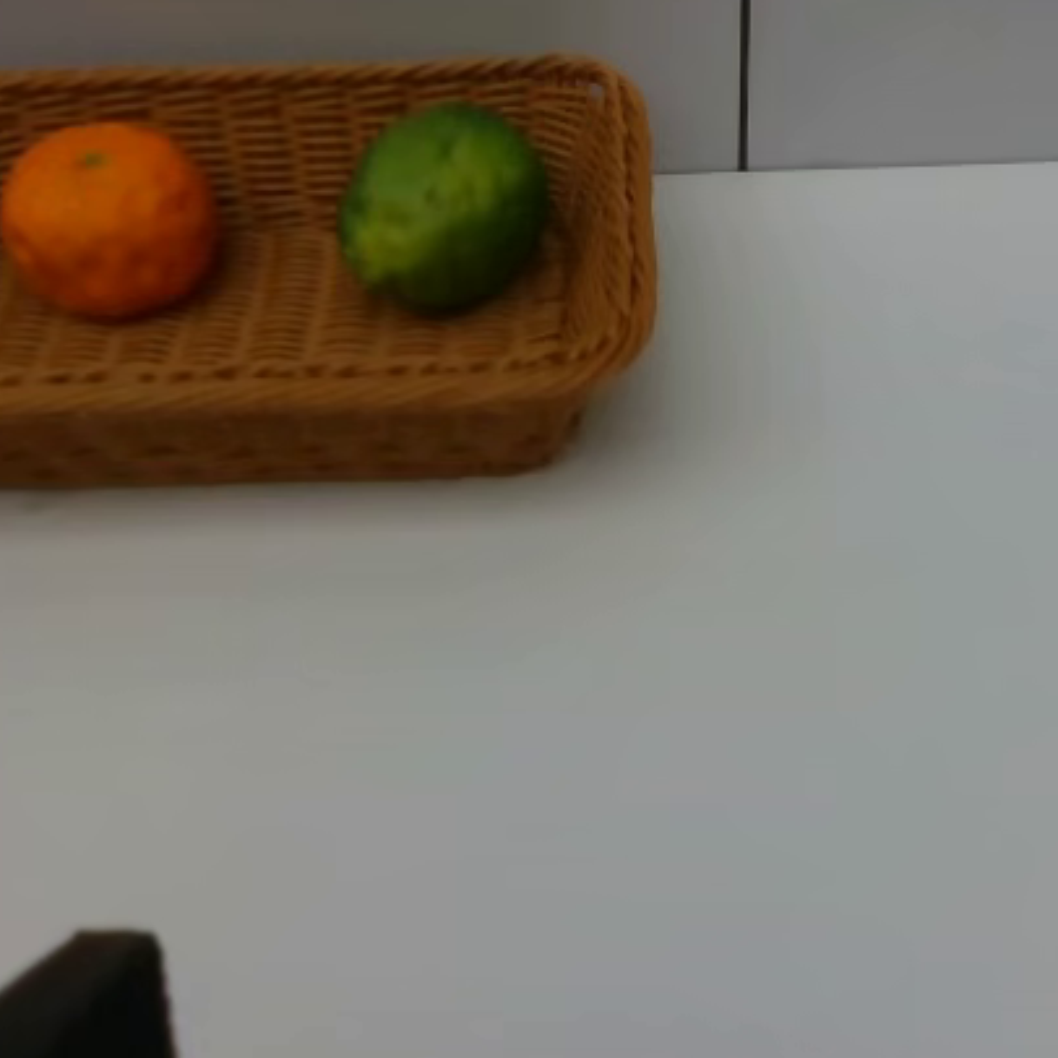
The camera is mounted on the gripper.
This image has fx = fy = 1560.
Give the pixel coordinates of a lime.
(444, 201)

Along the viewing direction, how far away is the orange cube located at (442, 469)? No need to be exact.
can't see any orange cube

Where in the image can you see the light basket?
(230, 431)

